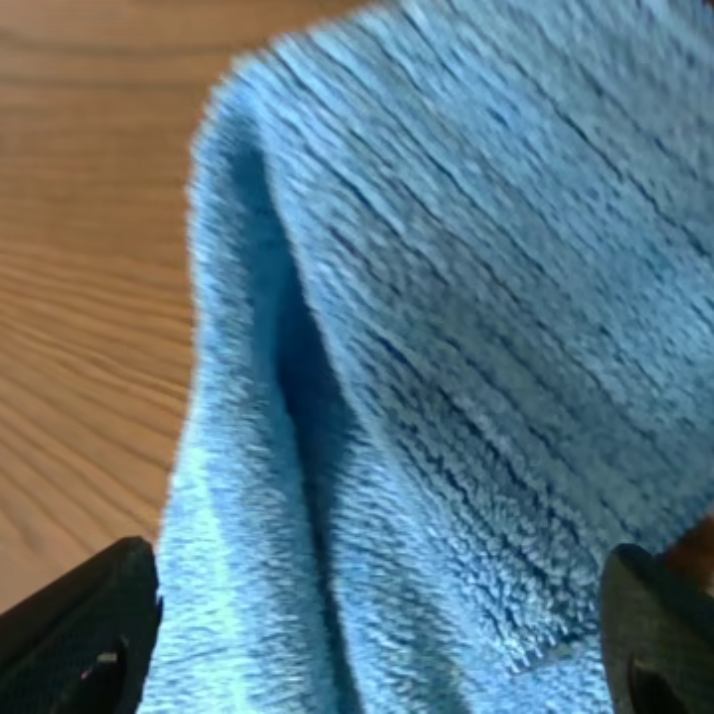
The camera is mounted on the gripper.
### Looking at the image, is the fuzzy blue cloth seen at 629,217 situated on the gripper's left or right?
right

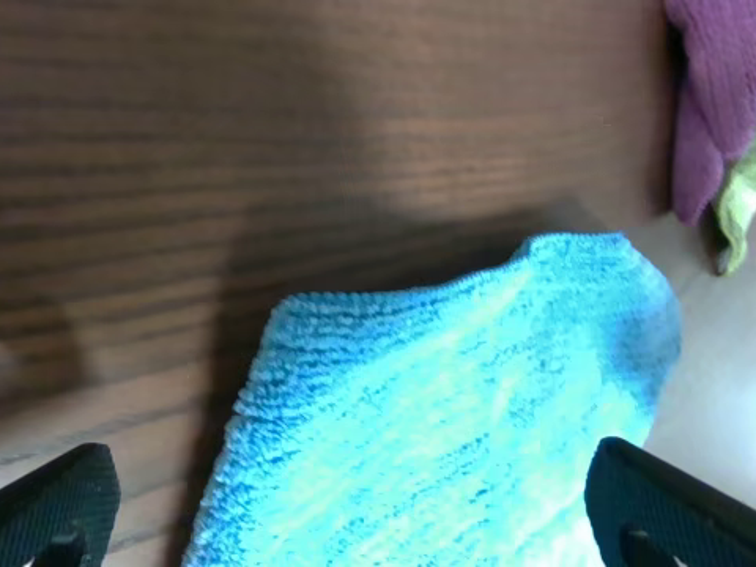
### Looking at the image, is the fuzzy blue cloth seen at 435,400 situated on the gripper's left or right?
right

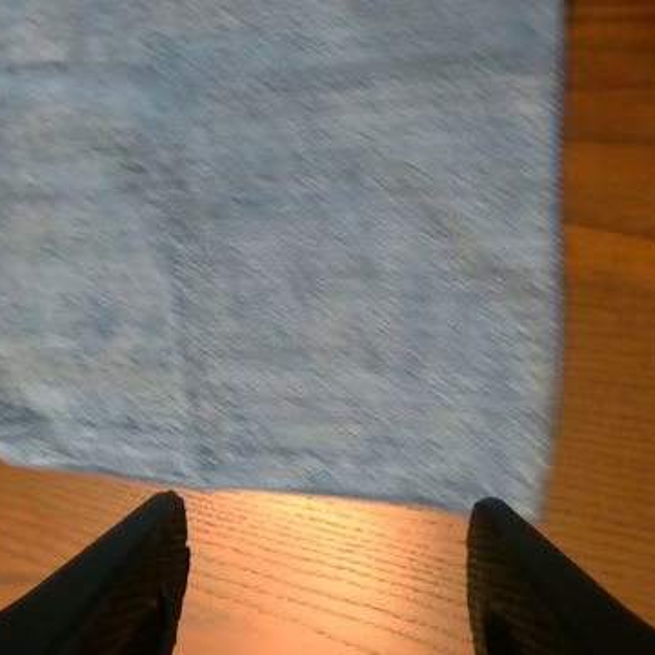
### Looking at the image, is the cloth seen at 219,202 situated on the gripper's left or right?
left

